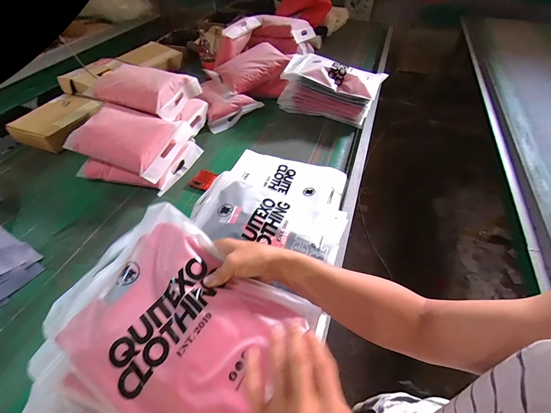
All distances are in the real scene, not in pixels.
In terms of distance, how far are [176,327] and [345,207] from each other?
1.969 ft

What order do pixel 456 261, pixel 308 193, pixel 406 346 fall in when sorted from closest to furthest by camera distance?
1. pixel 406 346
2. pixel 308 193
3. pixel 456 261

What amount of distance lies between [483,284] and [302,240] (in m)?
1.533

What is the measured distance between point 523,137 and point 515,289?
36.25 inches

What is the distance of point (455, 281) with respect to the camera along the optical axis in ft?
5.222

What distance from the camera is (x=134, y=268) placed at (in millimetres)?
405

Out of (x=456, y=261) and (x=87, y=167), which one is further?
(x=456, y=261)

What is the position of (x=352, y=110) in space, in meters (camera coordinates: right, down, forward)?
(0.297, -0.372, 1.055)

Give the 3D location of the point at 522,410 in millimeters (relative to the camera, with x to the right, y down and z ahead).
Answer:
(196, 162, 216)

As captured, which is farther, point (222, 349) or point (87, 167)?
point (87, 167)

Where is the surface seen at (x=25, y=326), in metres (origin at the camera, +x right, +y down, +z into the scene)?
(-0.540, 0.260, 0.587)

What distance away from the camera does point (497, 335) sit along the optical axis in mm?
270

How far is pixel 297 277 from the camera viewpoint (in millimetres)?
405

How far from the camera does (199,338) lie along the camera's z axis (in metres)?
0.355

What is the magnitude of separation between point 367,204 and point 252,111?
4.183 ft

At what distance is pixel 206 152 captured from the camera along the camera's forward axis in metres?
0.983

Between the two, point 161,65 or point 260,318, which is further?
point 161,65

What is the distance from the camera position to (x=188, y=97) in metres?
0.974

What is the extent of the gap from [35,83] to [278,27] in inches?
48.88

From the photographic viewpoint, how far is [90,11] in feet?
5.850

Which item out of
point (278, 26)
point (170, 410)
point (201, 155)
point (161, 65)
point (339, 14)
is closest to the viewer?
point (170, 410)

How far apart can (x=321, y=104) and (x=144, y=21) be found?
162.8cm

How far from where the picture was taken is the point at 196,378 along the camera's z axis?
0.334m
